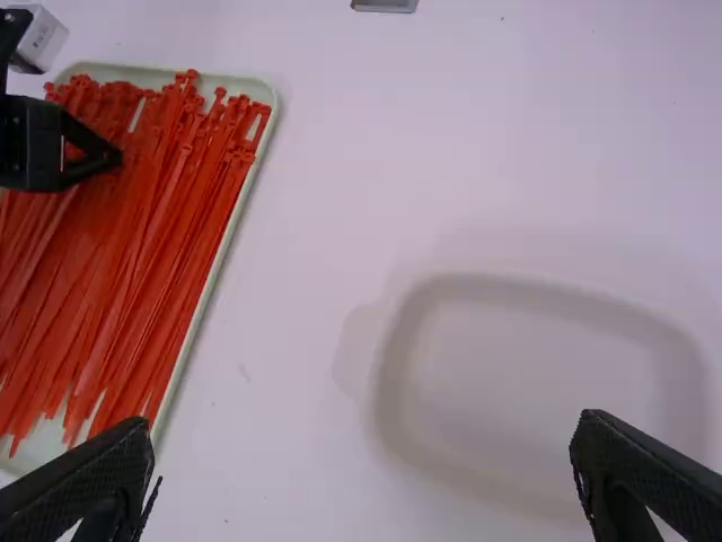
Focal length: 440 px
Q: Could you tell me how far apart the dish at (530,385) and point (346,107) really are?
A: Approximately 27.2 centimetres
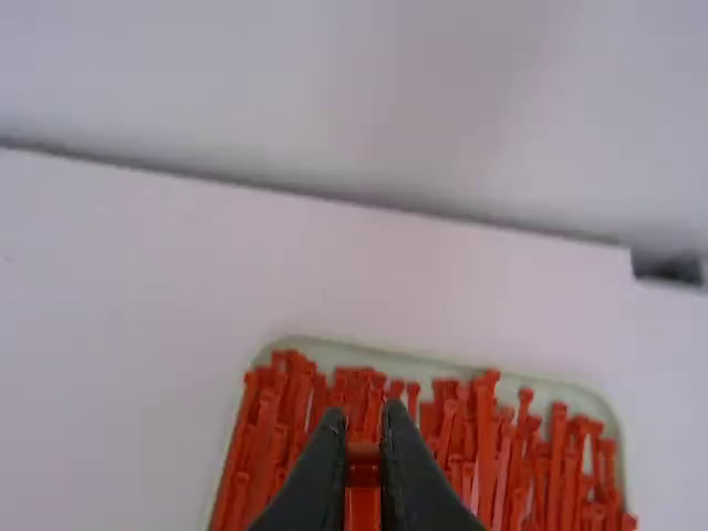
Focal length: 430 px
Q: Could you tell me how far apart point (123,22) and the back wall at (332,89) really are?
A: Approximately 14.0 centimetres
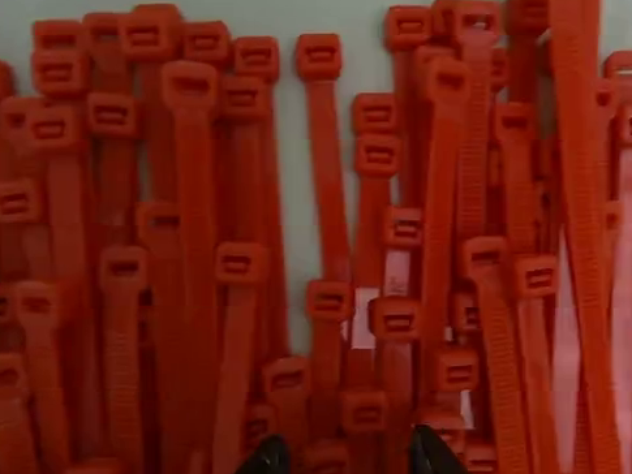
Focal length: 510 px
Q: Could you tell me how far apart point (366,334) and point (344,418) really are?
A: Approximately 1.8 centimetres
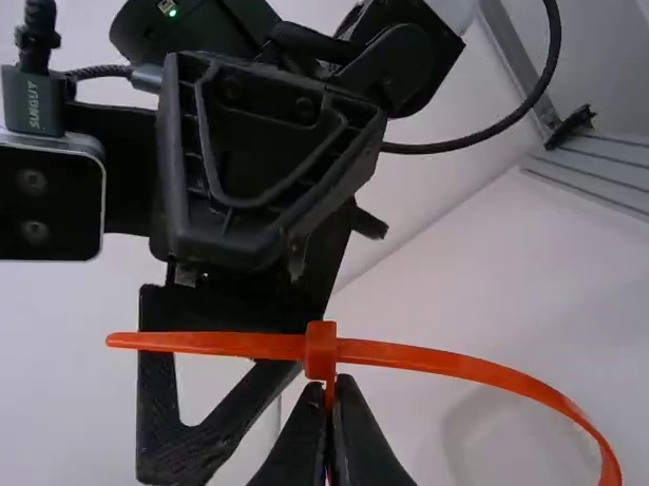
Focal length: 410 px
Q: Could you tell me how far apart point (552,375) and point (237,315) really are?
A: Approximately 47.0 centimetres
